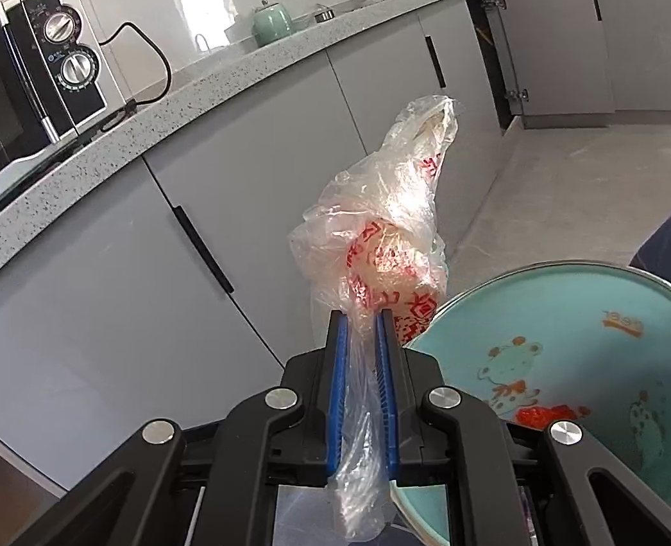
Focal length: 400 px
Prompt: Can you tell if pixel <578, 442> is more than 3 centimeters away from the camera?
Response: yep

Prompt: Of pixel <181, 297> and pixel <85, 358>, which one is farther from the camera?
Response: pixel <181, 297>

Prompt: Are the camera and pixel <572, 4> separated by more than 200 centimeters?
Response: nope

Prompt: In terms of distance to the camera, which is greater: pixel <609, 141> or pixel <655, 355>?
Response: pixel <609, 141>

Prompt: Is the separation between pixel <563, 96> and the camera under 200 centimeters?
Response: yep

